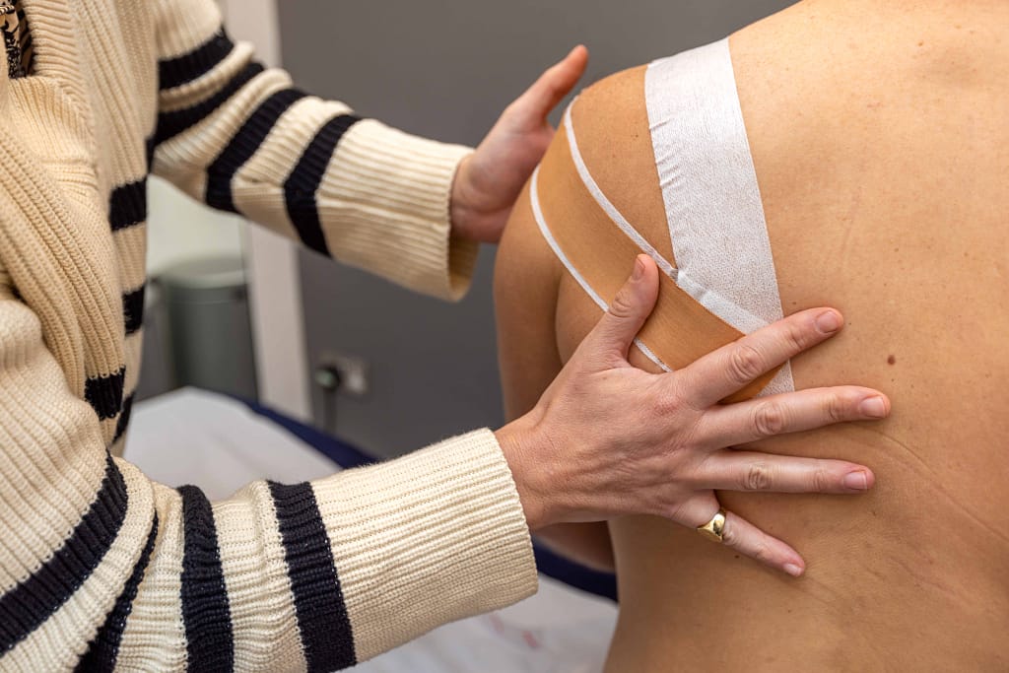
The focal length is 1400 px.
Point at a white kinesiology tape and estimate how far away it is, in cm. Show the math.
Position in the image: (697, 197)
Endpoints: (666, 60), (763, 393)
Span in pixels = √((763 − 666)² + (393 − 60)²) = 347 px
Actual span ≈ 16.5 cm
Distance = focal length × actual span ÷ span in pixels = 1400 × 16.5 ÷ 347 = 66.6 cm
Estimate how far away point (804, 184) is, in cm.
64.9
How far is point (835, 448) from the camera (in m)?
0.673
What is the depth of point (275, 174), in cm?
94.7
